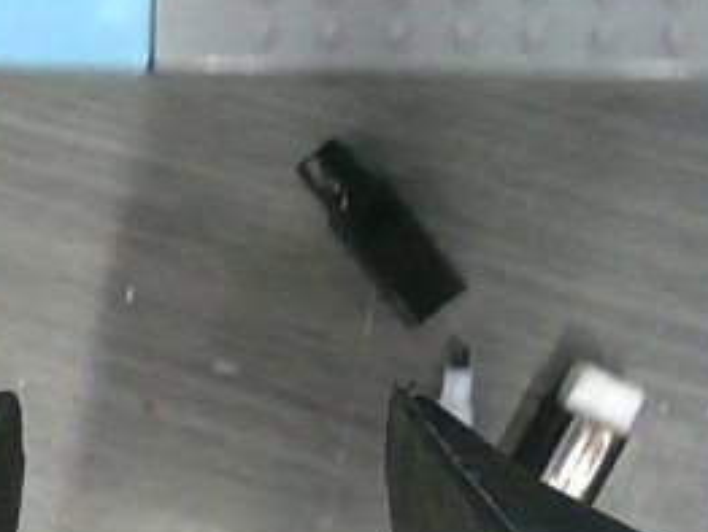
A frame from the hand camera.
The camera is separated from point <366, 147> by 0.19 m.
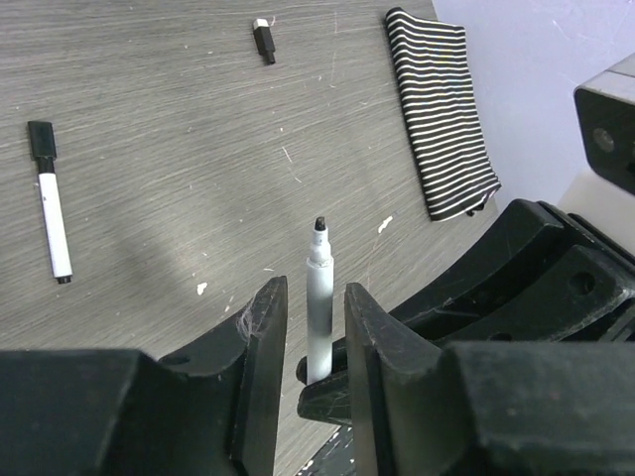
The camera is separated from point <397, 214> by 0.48 m.
